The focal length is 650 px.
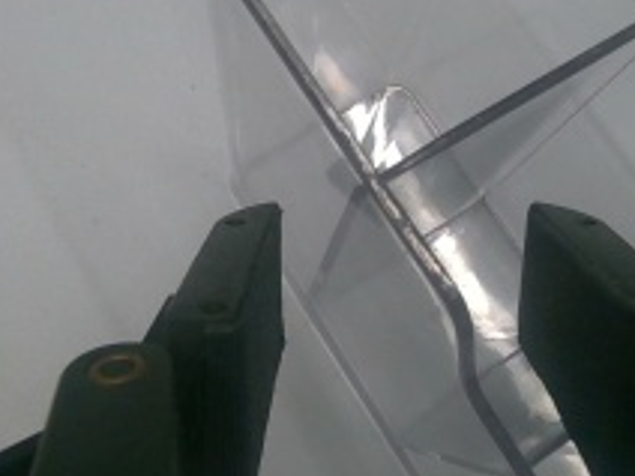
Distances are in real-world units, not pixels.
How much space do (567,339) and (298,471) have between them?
9.8cm

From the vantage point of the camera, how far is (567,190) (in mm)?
190

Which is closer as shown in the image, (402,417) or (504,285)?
(402,417)

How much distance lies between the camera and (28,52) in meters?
0.18

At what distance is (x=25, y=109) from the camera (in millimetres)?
176

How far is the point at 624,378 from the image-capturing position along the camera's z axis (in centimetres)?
7.2

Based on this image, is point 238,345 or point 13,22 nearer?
point 238,345

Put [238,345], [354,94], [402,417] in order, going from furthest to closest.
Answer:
[354,94] > [402,417] > [238,345]

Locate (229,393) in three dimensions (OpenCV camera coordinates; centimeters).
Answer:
(-0.9, 1.6, 6.9)

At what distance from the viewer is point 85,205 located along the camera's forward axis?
6.77 inches

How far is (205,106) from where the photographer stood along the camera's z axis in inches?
7.20

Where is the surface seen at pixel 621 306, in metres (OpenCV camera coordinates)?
(0.034, 0.008, 0.073)

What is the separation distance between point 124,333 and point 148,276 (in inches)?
0.61

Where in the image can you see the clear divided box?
[477,154]

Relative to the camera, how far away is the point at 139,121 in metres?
0.18

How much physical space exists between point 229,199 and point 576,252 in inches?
4.38

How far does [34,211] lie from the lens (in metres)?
0.17

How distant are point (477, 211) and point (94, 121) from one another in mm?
109
